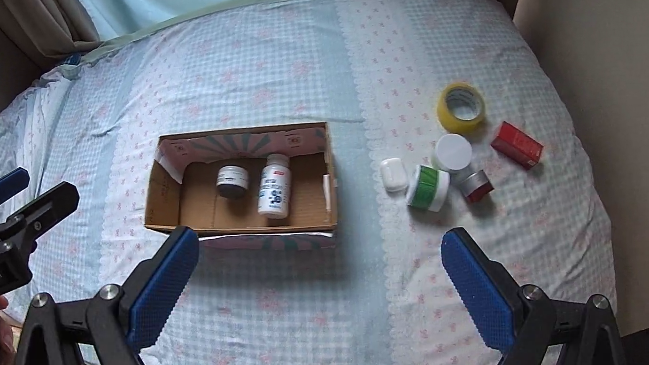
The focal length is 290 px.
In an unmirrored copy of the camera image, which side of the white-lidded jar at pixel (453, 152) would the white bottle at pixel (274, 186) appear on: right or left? Left.
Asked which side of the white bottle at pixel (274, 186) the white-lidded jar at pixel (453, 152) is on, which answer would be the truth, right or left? Right.
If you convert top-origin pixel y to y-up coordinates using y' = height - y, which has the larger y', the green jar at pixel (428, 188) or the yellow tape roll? The yellow tape roll.
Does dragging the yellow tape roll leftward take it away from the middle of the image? No.
